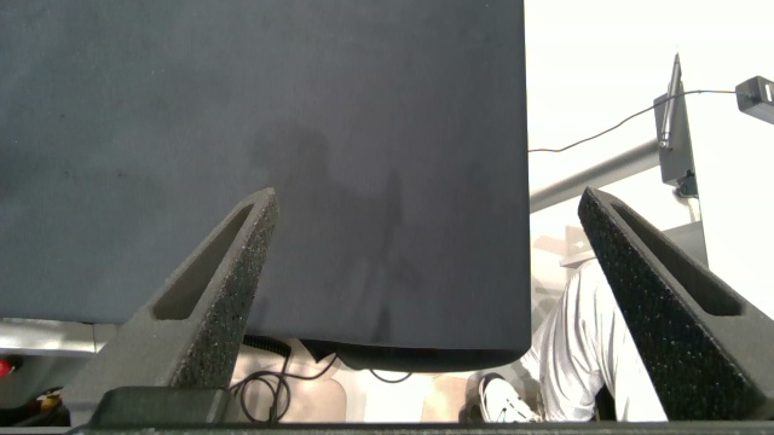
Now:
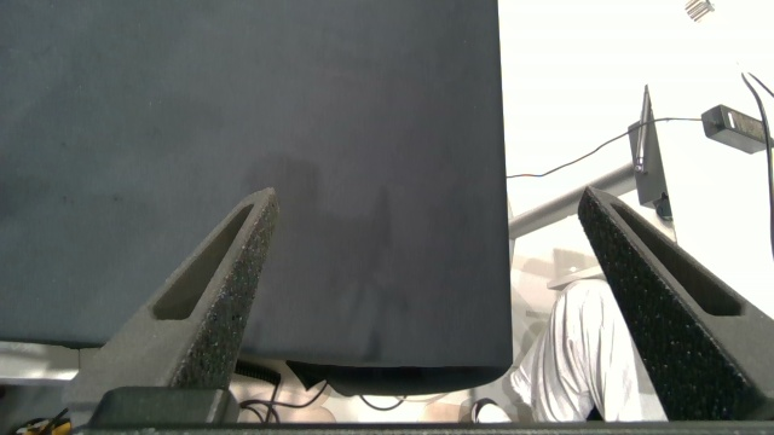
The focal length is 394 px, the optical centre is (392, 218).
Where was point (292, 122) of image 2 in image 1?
[303, 93]
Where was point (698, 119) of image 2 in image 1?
[732, 91]
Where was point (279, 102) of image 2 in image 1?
[290, 71]
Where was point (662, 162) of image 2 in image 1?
[689, 137]
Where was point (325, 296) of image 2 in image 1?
[339, 277]
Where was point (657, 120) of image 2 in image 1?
[687, 92]
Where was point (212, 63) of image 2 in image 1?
[217, 28]
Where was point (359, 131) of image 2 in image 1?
[374, 102]
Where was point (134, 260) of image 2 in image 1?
[141, 239]
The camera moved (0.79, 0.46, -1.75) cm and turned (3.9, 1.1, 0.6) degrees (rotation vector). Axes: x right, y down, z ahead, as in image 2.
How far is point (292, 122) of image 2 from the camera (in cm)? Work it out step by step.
In image 1: (303, 93)
Lens distortion: small
Without the rotation = (303, 93) rotated by (-3.9, -1.1, -0.6) degrees = (296, 122)
Parallax in x = 296 - 292 = 4 px, too small to triangulate
Depth by eye ≈ 38.3 cm
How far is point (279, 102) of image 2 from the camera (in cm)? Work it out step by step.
In image 1: (290, 71)
Lens distortion: small
Without the rotation = (290, 71) rotated by (-3.9, -1.1, -0.6) degrees = (283, 101)
Parallax in x = 283 - 279 = 4 px, too small to triangulate
Depth by eye ≈ 38.4 cm
